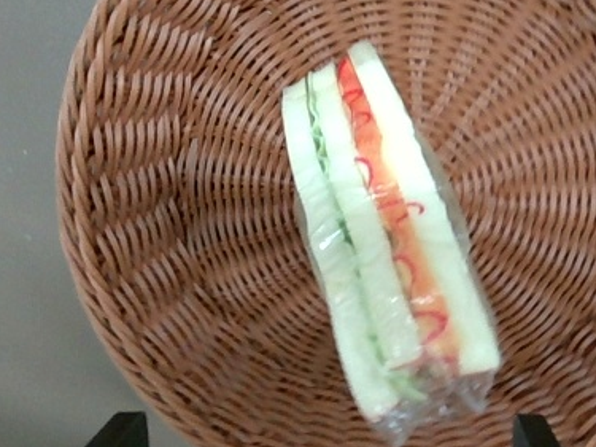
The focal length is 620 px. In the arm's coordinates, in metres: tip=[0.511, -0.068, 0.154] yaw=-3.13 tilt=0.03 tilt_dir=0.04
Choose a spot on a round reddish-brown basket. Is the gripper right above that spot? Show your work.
Round reddish-brown basket: pixel (561, 35)
Going straight down, the gripper lands at: (344, 377)
Offset right in the image ≈ 0.089 m
Offset up in the image ≈ 0.116 m
Image right, in the arm's axes = (cos(yaw), sin(yaw)) = (cos(-3.13), sin(-3.13)) = (-1.000, -0.012)
Image up, in the arm's axes = (-sin(yaw), cos(yaw)) = (0.012, -1.000)
Move = offset right × image right + offset up × image up = 0.089 × (-1.000, -0.012) + 0.116 × (0.012, -1.000) = (-0.088, -0.117) m
Target = tip + move = (0.511, -0.068) + (-0.088, -0.117) = (0.423, -0.185) m
Length of the move = √((-0.088)² + (-0.117)²) = 0.146 m
Lined up (within 0.02 m)? 0.146 ≥ 0.02, so no
